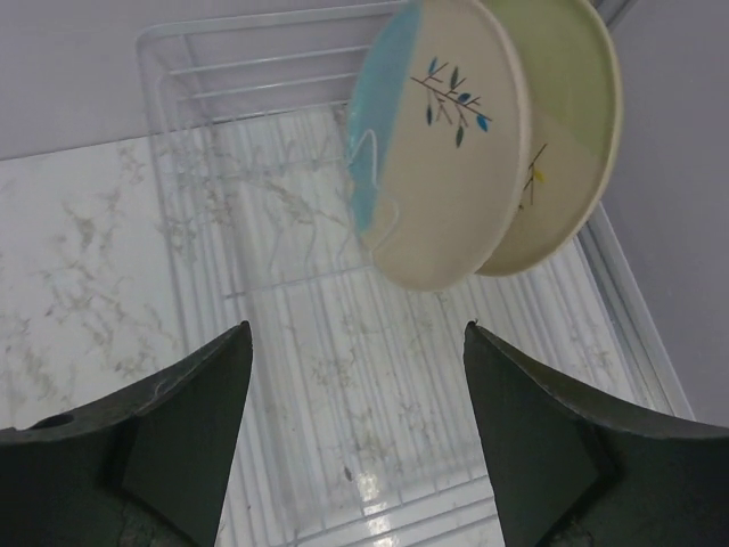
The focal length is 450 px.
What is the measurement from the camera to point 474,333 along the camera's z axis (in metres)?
0.137

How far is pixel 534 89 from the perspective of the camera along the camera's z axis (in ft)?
0.947

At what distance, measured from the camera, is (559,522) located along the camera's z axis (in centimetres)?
7.8

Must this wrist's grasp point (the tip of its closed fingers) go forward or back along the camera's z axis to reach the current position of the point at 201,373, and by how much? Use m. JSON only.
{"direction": "back", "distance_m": 0.046}

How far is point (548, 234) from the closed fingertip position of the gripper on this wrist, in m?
0.196

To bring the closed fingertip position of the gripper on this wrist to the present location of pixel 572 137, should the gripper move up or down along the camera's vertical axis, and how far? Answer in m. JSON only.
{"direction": "up", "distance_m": 0.105}

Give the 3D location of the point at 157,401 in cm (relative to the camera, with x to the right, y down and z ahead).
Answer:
(-4.0, 2.5, 8.6)

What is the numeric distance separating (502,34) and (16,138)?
0.401 metres

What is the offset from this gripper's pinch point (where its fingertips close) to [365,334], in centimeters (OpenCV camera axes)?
(0.4, 3.2, 24.5)

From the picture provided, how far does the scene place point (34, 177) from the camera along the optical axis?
1.301 ft

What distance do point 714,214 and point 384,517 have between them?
37.1cm

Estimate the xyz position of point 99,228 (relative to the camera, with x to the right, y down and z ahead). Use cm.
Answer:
(-23.3, -4.1, 39.1)

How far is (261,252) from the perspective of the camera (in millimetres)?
404

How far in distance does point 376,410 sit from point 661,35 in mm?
403

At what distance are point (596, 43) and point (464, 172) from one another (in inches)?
4.06

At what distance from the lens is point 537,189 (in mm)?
300

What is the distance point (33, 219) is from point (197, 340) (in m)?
0.182

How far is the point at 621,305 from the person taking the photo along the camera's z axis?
0.435 m

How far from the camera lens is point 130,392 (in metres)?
0.091

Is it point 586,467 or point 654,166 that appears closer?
point 586,467

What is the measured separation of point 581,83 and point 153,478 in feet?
0.959

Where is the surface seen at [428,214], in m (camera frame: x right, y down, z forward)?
(0.047, -0.042, 0.318)

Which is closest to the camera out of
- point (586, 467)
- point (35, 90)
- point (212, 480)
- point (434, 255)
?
point (586, 467)

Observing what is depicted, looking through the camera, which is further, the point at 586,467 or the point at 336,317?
the point at 336,317

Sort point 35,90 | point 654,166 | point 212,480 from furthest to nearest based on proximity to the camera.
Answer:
point 654,166 → point 35,90 → point 212,480

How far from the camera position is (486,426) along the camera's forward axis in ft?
0.403

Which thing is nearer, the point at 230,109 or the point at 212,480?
the point at 212,480
